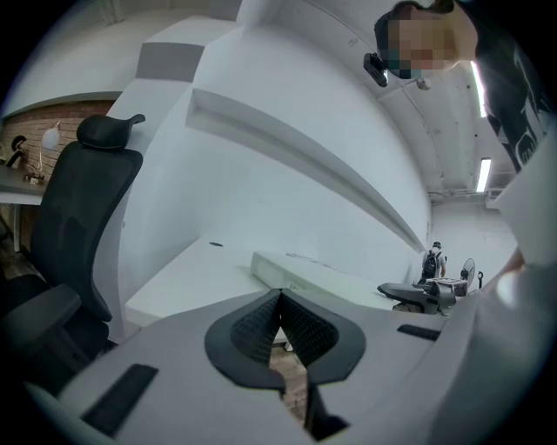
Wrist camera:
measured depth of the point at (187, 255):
12.9in
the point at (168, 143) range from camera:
19.1in
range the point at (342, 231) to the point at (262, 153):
33.8in
